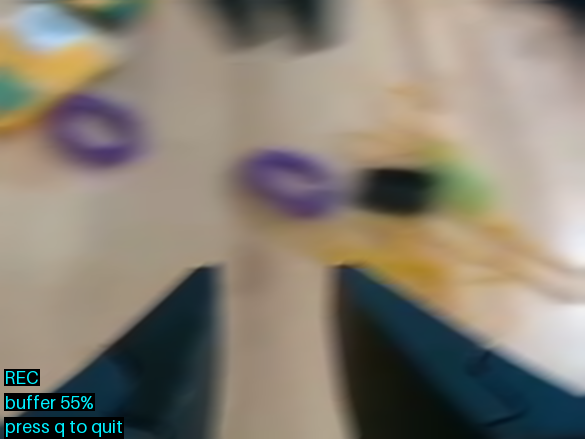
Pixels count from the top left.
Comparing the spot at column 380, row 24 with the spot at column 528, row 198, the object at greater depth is the spot at column 380, row 24.
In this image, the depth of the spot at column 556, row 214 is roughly 46 centimetres.
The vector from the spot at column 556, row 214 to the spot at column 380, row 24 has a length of 20 centimetres.
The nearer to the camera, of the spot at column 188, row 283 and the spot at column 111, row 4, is the spot at column 188, row 283.
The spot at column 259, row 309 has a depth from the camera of 34 centimetres.
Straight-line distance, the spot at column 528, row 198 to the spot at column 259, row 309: 23 centimetres.
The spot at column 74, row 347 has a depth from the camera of 29 centimetres.
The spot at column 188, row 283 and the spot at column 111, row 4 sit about 38 centimetres from each other.
